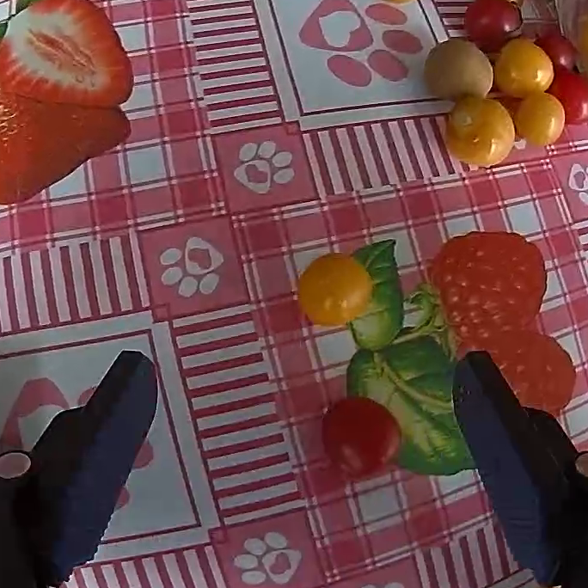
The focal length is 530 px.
Query: What does the yellow-orange cherry tomato seen at column 335, row 286 measure across? Report lengths in centimeters. Round it.
Result: 2 cm
Query: Estimate, in the real 3D scene, the distance from the red tomato seen at column 359, row 426 to the yellow-orange cherry tomato seen at column 335, row 286. Report lengths in centimeters. Round it.
Result: 4 cm
